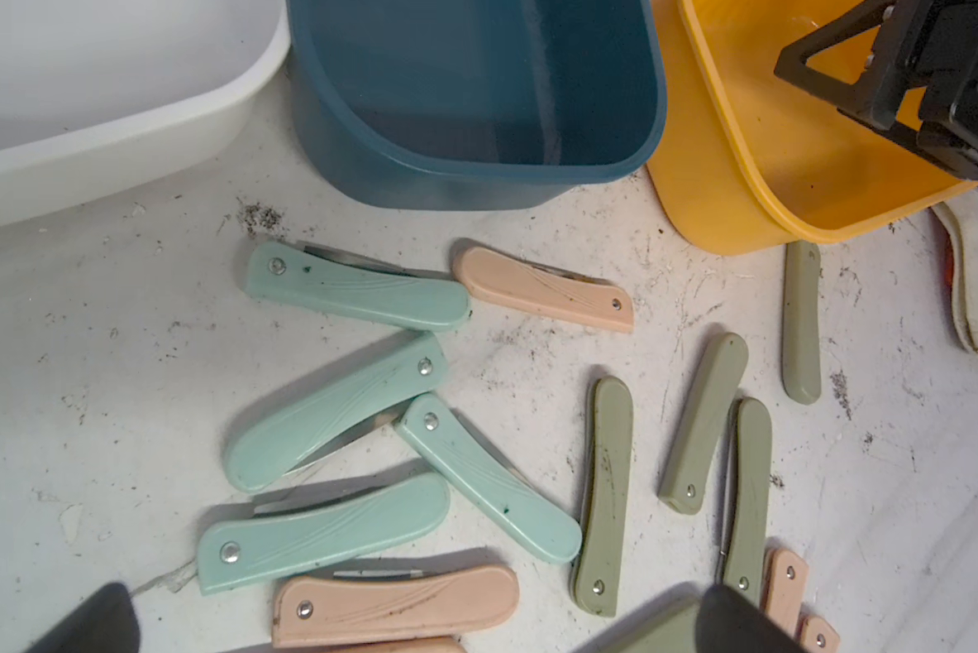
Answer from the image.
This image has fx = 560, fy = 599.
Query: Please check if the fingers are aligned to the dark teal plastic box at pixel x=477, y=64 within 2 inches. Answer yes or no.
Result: No
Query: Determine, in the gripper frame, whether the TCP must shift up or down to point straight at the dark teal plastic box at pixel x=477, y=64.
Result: Up
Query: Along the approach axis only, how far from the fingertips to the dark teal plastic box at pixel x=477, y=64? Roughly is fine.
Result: About 25 centimetres
